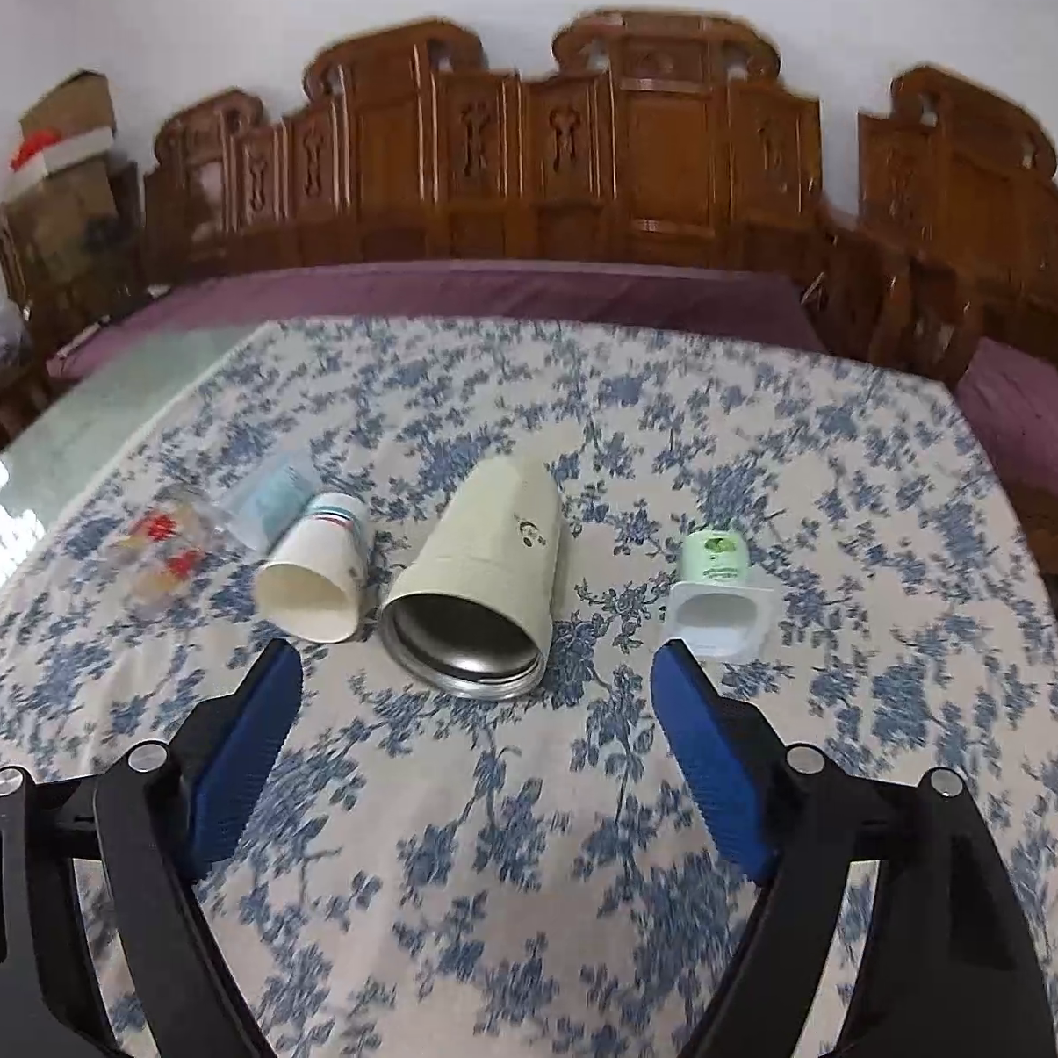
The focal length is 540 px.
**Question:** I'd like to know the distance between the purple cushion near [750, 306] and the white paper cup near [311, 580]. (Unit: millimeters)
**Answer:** 972 millimeters

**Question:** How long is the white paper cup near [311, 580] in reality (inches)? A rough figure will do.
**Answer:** 4 inches

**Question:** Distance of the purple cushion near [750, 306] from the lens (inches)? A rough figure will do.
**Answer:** 36 inches

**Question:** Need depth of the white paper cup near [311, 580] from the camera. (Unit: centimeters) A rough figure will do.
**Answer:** 32 centimeters

